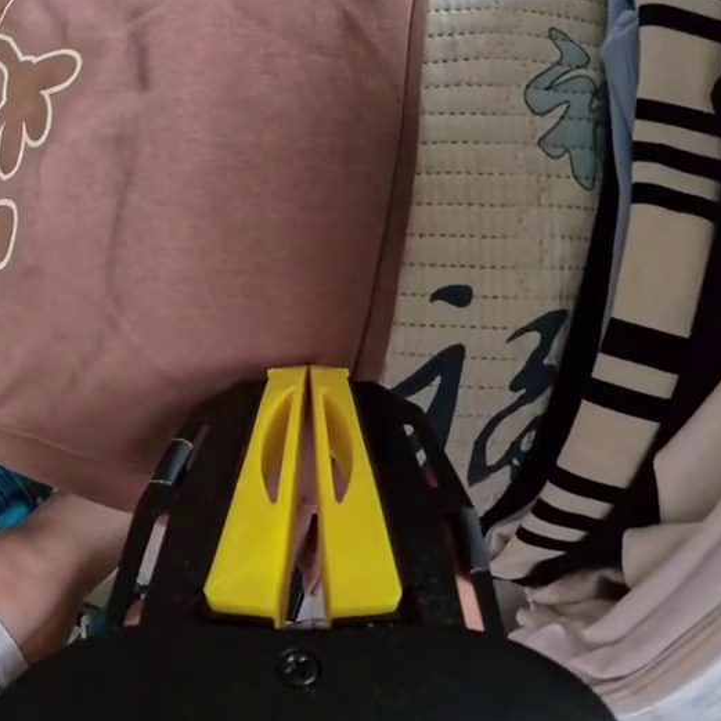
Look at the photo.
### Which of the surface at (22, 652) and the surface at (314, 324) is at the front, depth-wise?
The surface at (314, 324).

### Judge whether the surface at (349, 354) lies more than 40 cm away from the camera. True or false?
False.

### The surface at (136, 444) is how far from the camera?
~20.6 cm.

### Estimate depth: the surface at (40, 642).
~25.2 cm.

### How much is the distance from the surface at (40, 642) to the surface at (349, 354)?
~45.2 cm.

